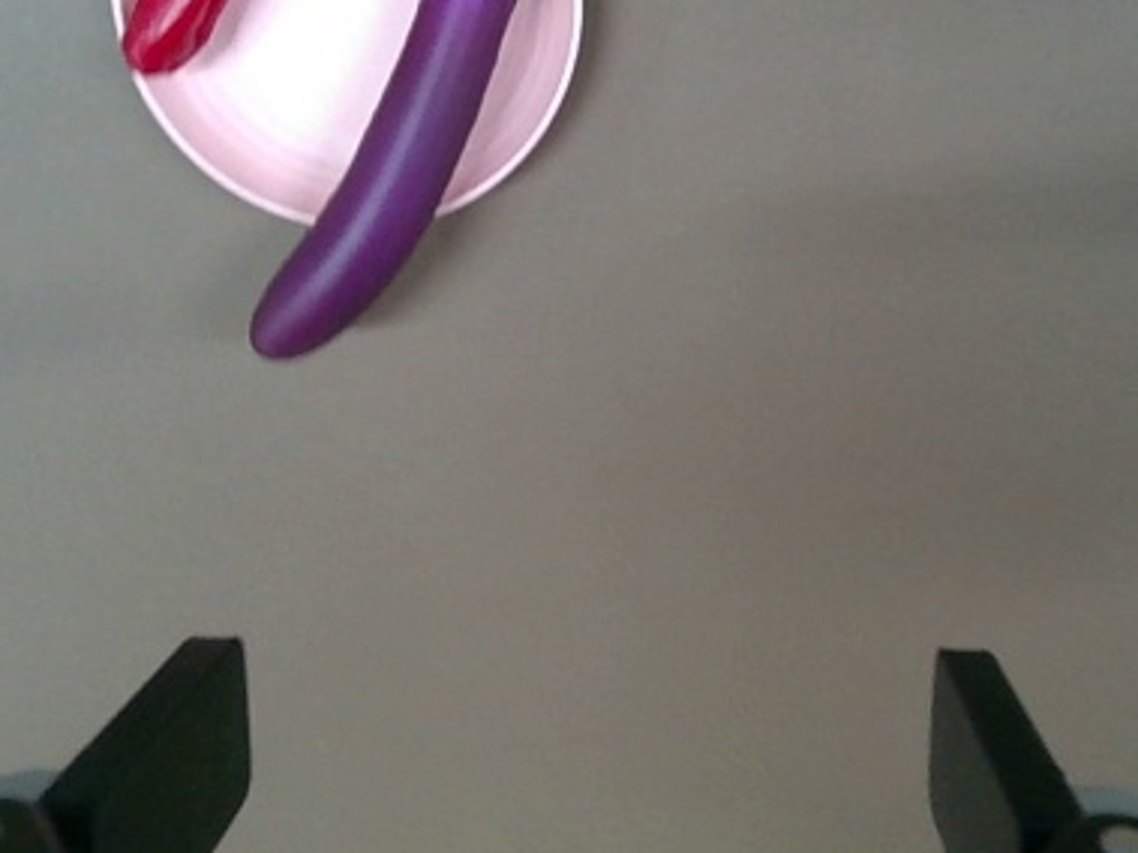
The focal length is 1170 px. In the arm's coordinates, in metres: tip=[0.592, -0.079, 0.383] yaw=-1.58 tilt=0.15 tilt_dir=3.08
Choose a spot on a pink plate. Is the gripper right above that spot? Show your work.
Pink plate: at (343, 22)
Spot straight below the gripper: (649, 211)
Error right in the picture: about -0.132 m
Error up in the picture: about 0.089 m
Picture right, in the arm's axes = (cos(yaw), sin(yaw)) = (cos(-1.58), sin(-1.58)) = (-0.009, -1.000)
Picture up, in the arm's axes = (-sin(yaw), cos(yaw)) = (1.000, -0.009)
Move = error right * picture right + error up * picture up = -0.132 * (-0.009, -1.000) + 0.089 * (1.000, -0.009) = (0.090, 0.131) m
Goal = tip + move = (0.592, -0.079) + (0.090, 0.131) = (0.682, 0.052) m
Length of the move = sqrt(0.090^2 + 0.131^2) = 0.159 m
Lined up (within 0.02 m)? 0.159 >= 0.02, so no
